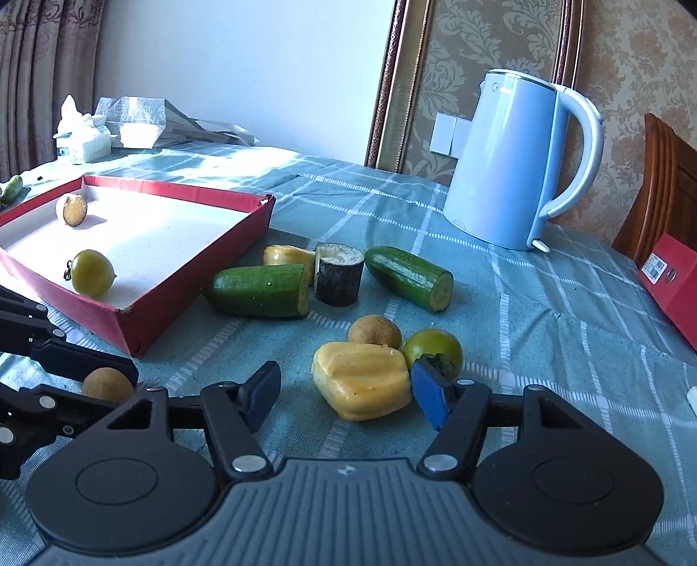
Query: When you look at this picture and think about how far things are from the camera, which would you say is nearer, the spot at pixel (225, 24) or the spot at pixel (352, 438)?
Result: Pretty sure it's the spot at pixel (352, 438).
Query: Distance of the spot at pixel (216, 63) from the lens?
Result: Close to 73.8 centimetres.
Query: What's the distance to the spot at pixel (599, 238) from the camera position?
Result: It's 64.1 centimetres away.
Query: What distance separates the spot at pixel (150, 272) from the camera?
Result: 22.7 centimetres, roughly.
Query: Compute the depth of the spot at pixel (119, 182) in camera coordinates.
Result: Depth: 32.4 centimetres.
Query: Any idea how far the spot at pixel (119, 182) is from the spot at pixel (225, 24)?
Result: Estimated: 73.2 centimetres.
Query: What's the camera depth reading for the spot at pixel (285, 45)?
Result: Looks like 65.3 centimetres.
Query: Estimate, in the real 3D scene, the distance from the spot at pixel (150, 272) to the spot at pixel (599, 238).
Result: About 91.1 centimetres, straight-line.
